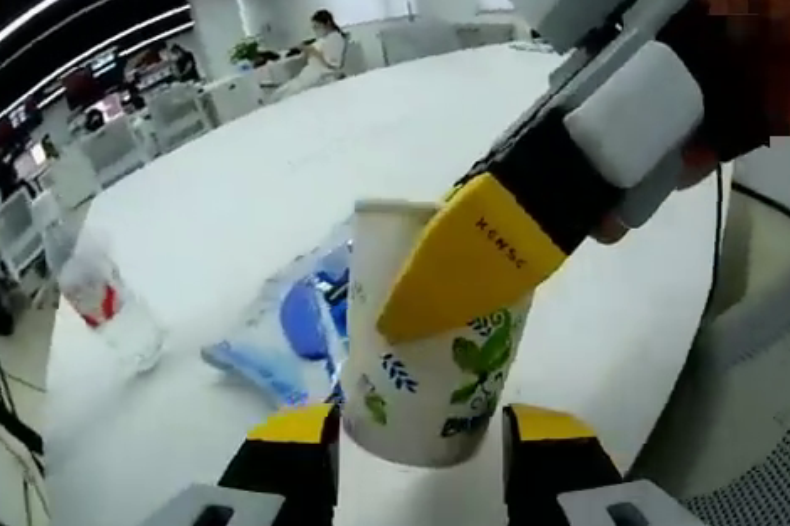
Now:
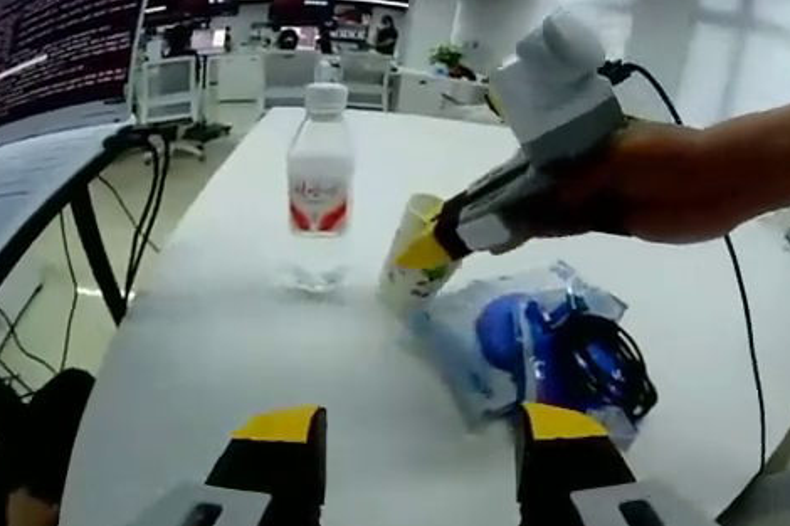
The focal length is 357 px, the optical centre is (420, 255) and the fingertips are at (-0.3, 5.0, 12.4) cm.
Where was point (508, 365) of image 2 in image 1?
[322, 353]
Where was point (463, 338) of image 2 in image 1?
[272, 348]
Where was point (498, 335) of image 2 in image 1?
[303, 326]
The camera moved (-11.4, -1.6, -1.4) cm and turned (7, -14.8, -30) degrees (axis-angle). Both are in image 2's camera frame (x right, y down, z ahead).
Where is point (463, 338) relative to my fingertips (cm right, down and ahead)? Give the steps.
Same point in image 1: (272, 348)
Lens distortion: too large to triangulate
Depth by eye ~ 27.9 cm
Right of the camera = (x - centre x) * depth / focal length = (463 - 420) * 27.9 / 357 = 3.4 cm
Down from the camera = (y - centre y) * depth / focal length = (338 - 255) * 27.9 / 357 = 6.5 cm
Offset = (right, down, depth) - fingertips = (3.4, 6.5, 27.9) - (-0.3, 5.0, 12.4) = (3.7, 1.5, 15.5) cm
Between the fingers? no
